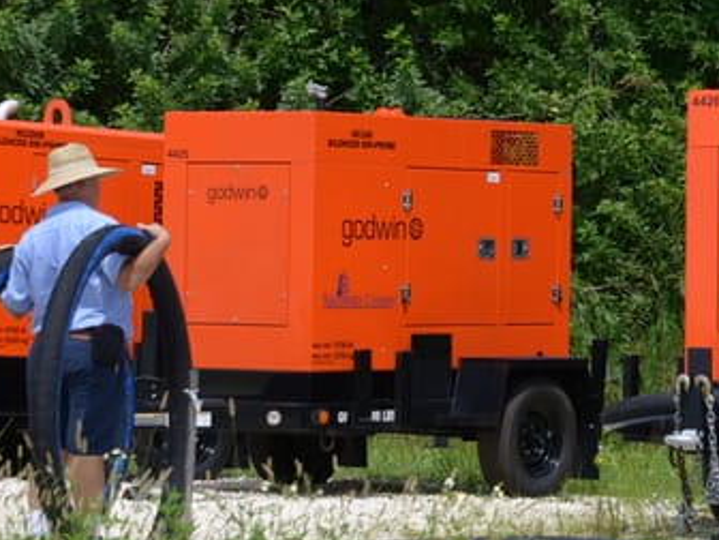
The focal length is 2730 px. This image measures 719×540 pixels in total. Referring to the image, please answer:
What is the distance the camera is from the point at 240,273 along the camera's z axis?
19.5 metres

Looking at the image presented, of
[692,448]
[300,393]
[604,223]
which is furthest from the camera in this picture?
[604,223]

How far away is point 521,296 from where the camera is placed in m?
20.9

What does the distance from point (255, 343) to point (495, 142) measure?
2635 mm

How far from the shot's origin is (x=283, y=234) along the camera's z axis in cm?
1939

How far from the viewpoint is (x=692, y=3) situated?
29.1 metres

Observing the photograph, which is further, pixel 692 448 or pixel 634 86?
pixel 634 86

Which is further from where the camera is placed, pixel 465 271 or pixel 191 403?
pixel 465 271

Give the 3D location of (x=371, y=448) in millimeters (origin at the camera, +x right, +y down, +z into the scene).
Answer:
(105, 1567, 24079)

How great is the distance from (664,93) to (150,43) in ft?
18.0

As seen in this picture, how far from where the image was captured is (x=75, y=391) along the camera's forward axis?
40.0 feet

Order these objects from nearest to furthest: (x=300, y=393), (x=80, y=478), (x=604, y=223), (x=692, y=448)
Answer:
(x=80, y=478)
(x=692, y=448)
(x=300, y=393)
(x=604, y=223)

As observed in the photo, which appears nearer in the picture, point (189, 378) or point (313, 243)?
point (189, 378)

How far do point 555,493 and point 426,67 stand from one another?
1138 centimetres

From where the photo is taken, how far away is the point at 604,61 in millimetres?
28690

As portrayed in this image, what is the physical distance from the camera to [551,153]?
21.2 metres

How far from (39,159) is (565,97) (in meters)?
8.69

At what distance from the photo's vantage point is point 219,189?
64.8ft

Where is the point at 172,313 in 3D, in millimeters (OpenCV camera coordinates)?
(-844, 198, 12486)

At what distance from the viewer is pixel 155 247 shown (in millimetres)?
11903

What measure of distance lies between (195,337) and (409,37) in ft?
36.3

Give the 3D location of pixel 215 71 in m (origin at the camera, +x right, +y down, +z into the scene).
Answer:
(-1.54, -2.11, 29.36)

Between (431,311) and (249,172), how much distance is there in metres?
1.73
